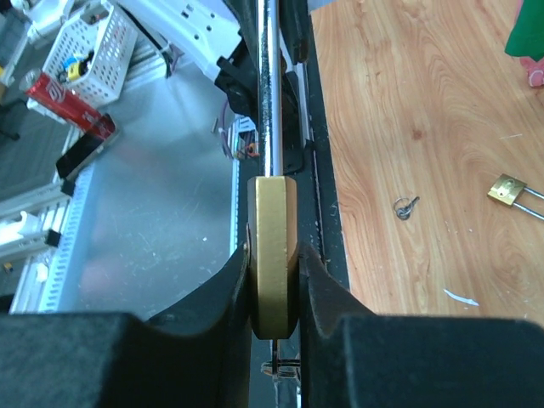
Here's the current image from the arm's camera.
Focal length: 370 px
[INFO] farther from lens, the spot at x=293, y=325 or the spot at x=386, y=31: the spot at x=386, y=31
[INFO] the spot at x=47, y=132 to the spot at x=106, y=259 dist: 274.3 centimeters
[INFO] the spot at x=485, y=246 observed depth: 36.0 centimeters
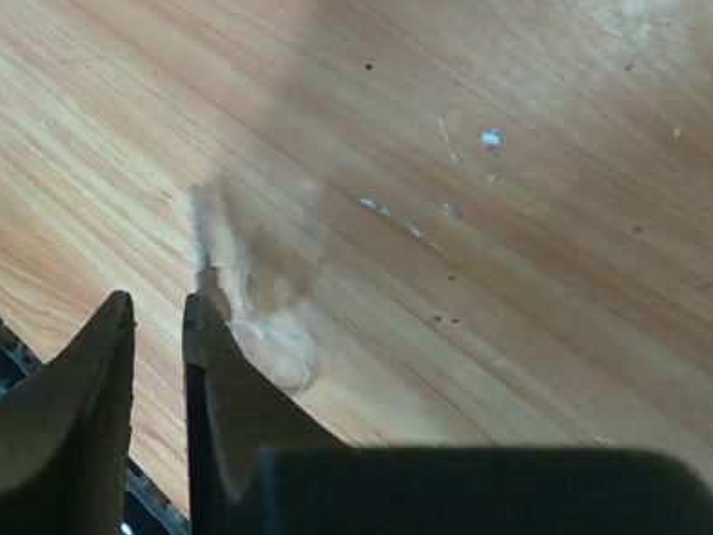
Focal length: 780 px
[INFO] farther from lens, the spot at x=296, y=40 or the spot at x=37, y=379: the spot at x=296, y=40
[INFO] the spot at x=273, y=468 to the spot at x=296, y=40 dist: 11.1 centimeters
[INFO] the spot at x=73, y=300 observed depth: 21.1 centimeters
